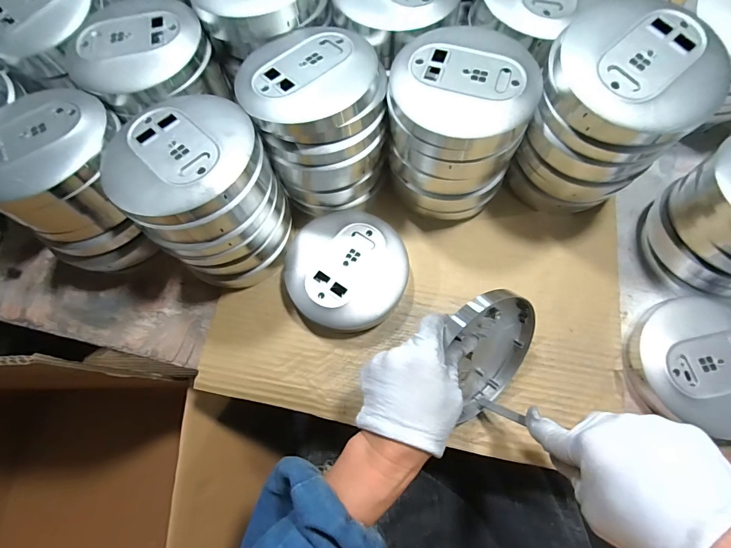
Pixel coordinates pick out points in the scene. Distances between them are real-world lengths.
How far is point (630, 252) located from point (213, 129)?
47.2cm

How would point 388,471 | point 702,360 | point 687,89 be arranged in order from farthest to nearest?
point 702,360 → point 687,89 → point 388,471

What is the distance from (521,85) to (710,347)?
0.314 m

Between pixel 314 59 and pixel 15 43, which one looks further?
pixel 15 43

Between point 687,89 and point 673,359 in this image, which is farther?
point 673,359

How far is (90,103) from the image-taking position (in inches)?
13.47

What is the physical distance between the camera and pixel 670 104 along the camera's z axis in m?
0.291

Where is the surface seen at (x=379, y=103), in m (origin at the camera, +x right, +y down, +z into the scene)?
(0.014, -0.166, 0.355)

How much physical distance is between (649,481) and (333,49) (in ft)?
1.331

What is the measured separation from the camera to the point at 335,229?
41.6 cm

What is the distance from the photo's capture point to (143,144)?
320 mm

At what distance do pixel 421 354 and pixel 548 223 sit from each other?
27.9 cm

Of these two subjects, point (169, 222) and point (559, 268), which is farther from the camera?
point (559, 268)

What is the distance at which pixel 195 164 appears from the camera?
0.305m

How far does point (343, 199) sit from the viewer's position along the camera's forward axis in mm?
437

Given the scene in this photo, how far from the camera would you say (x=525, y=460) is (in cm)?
35.6

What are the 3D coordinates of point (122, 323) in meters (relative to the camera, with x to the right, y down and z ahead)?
(-0.283, 0.058, 0.426)

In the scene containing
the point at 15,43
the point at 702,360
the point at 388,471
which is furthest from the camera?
the point at 15,43

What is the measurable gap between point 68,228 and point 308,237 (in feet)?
0.767

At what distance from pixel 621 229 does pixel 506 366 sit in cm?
22.9

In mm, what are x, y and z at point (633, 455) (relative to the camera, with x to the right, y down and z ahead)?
(163, 110, 222)

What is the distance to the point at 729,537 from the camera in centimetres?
18.4

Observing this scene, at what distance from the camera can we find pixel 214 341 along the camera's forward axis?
411 mm
